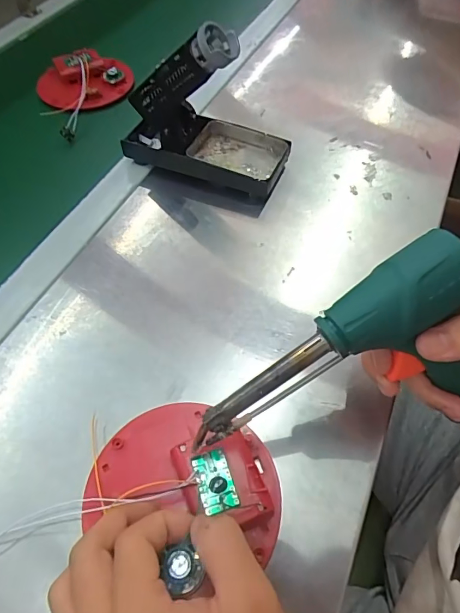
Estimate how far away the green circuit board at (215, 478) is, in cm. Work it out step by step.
Opposite edges: (204, 452), (222, 512)
Real span ≈ 3.9 cm
Span in pixels = √((222 − 204)² + (512 − 452)²) = 63 px
Focal length ≈ 420 px
Distance = focal length × real span ÷ span in pixels = 420 × 3.9 ÷ 63 = 26.0 cm
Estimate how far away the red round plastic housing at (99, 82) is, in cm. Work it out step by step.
Opposite edges: (36, 82), (134, 82)
Real span ≈ 12.9 cm
Span in pixels = 134 − 36 = 98 px
Distance = focal length × real span ÷ span in pixels = 420 × 12.9 ÷ 98 = 55.3 cm
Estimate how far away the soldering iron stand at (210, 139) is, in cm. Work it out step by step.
Opposite edges: (128, 97), (291, 147)
Real span ≈ 16.6 cm
Span in pixels = √((291 − 128)² + (147 − 97)²) = 170 px
Distance = focal length × real span ÷ span in pixels = 420 × 16.6 ÷ 170 = 41.0 cm
